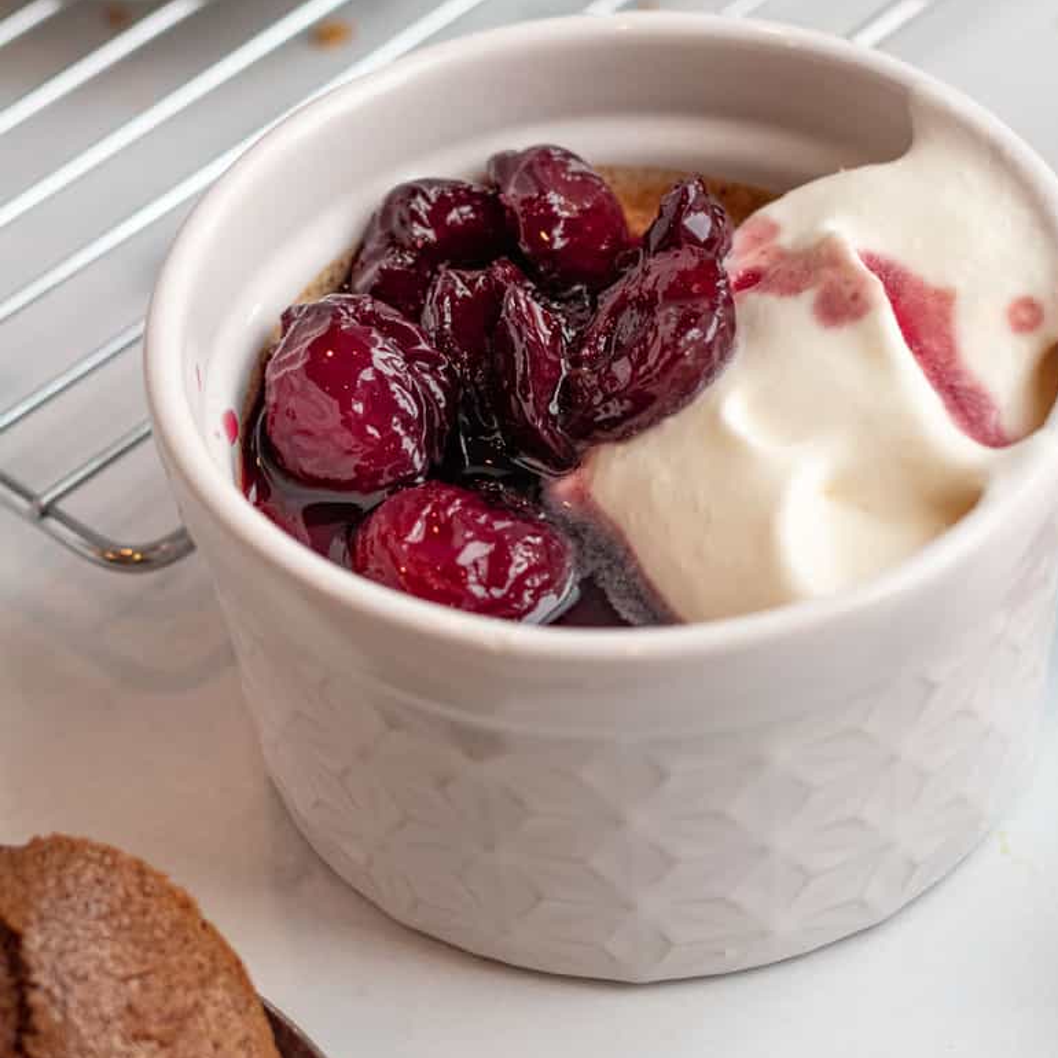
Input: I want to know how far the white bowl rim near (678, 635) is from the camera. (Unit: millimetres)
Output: 328 millimetres
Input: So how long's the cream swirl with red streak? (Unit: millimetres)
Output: 50 millimetres
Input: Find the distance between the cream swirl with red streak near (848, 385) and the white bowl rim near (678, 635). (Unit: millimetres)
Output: 36 millimetres
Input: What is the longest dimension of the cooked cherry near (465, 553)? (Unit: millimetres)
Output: 20 millimetres
